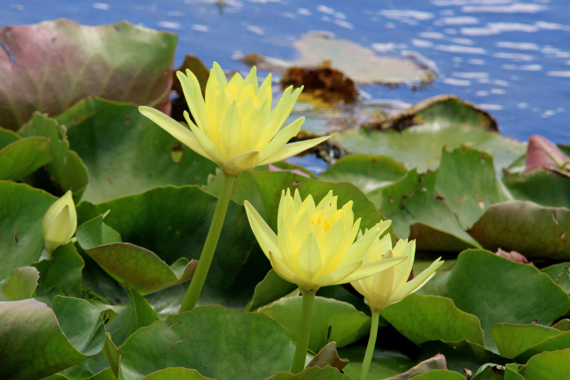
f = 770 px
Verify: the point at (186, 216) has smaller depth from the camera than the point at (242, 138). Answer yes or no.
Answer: no
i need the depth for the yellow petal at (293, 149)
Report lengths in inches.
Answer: 18.7 in
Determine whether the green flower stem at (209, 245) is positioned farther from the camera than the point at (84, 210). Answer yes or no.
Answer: no
